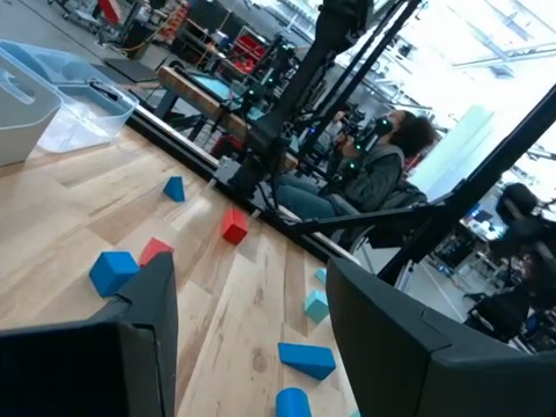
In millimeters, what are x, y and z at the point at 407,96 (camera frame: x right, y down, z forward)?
(1438, -1257, 4360)

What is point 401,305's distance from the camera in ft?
0.251

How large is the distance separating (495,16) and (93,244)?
464.9 centimetres

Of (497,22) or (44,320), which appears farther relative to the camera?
(497,22)

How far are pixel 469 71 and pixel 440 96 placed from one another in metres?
0.354

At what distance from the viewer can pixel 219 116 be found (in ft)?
5.658

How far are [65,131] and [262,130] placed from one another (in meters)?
0.361

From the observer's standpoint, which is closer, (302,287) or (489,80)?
(302,287)

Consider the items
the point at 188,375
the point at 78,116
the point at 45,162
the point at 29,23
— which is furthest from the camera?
the point at 29,23

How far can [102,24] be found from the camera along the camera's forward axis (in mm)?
4247

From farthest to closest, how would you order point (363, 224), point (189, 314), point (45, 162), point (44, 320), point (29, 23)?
point (29, 23)
point (363, 224)
point (45, 162)
point (189, 314)
point (44, 320)

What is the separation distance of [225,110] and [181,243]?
1.335 metres

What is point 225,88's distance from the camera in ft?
6.639

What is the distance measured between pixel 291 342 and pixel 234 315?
0.085 metres

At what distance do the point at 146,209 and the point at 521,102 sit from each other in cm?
432.7

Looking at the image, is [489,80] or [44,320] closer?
[44,320]

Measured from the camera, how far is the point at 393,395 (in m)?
0.070

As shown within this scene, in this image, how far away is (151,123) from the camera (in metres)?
0.784

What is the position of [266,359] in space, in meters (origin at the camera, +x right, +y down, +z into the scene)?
(-0.013, 0.165, 0.407)

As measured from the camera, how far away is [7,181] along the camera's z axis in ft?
1.194

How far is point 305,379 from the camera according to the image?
42.3cm

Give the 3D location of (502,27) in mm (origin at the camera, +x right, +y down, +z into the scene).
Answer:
(2212, -1800, 3916)

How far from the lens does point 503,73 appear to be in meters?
3.957
